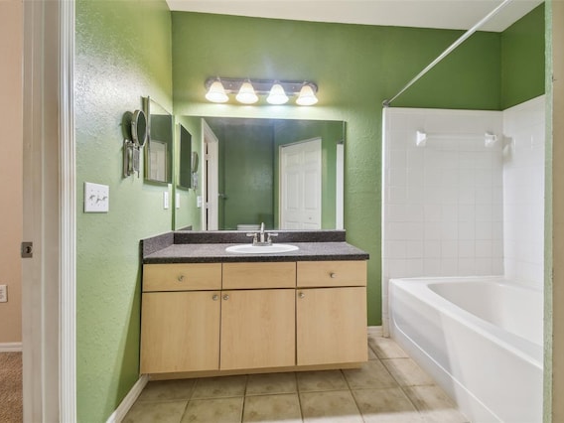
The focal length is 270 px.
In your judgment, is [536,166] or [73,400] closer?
[73,400]

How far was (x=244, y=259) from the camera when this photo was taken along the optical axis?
158 cm

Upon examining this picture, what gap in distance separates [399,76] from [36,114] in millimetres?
2318

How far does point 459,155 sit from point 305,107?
1.33 metres

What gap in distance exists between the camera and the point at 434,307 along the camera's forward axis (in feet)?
5.28

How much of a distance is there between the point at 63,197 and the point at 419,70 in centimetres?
252

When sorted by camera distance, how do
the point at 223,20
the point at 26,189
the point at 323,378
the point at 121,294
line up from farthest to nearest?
the point at 223,20 > the point at 323,378 > the point at 121,294 > the point at 26,189

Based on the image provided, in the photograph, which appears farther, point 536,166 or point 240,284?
point 536,166

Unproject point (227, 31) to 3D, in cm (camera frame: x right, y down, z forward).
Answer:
(-41, -137, 210)

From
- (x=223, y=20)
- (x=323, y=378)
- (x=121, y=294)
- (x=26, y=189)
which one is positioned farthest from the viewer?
(x=223, y=20)

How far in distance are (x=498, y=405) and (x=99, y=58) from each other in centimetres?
227

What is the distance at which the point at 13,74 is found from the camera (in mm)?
1992

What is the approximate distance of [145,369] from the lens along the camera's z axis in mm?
1557

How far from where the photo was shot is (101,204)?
120cm

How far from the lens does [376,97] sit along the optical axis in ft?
7.20

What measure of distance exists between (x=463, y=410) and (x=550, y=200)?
4.19 ft

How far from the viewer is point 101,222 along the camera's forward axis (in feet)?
3.98

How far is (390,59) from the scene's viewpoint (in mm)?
2202

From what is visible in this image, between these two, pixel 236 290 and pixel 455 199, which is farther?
pixel 455 199

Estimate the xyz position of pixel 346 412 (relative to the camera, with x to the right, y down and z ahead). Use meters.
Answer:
(0.33, 1.04, 1.41)

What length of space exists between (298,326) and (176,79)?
1934 mm

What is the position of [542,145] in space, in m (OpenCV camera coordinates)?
(1.87, -0.47, 1.90)

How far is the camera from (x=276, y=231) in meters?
2.10
